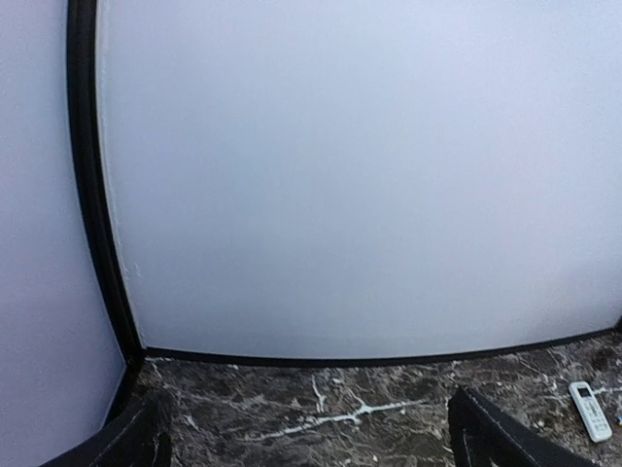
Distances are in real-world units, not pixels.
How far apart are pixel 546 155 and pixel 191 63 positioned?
1.691ft

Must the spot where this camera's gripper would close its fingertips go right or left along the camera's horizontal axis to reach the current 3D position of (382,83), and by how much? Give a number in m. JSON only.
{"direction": "right", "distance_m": 0.093}

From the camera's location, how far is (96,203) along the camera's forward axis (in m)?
0.40

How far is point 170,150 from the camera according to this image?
39.1 cm

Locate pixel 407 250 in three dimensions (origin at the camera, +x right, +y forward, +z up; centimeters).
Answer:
(15.2, 46.7, -2.3)

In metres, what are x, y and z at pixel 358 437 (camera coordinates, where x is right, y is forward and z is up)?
(0.077, 0.399, -0.280)

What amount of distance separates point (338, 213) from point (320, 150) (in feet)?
0.29

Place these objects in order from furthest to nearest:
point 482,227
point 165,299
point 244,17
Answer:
point 165,299 > point 482,227 > point 244,17

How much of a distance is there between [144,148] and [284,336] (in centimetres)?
35.6

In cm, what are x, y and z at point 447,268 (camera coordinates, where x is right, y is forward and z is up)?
(22.6, 48.5, -5.2)

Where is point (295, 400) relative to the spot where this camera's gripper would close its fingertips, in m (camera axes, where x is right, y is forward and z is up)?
(-0.013, 0.362, -0.191)

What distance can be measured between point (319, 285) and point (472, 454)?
0.41 metres

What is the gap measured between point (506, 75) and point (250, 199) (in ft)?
1.28

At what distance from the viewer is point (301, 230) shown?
44.6 cm

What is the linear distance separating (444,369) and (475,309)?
4.65 inches

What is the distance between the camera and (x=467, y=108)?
378 mm

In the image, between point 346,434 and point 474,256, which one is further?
point 474,256

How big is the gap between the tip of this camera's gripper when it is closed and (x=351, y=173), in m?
0.35

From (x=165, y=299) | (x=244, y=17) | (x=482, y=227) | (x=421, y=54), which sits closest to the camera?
(x=244, y=17)

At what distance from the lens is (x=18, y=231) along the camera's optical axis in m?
0.27

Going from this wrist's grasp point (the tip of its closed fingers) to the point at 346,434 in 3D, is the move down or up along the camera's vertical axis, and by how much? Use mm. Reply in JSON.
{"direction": "down", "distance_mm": 223}

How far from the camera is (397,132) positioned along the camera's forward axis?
1.287 ft

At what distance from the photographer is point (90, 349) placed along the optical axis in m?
0.41

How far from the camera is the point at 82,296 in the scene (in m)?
0.40

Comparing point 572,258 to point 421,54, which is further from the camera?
point 572,258

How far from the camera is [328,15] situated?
32.7 centimetres

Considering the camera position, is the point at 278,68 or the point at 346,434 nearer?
the point at 278,68
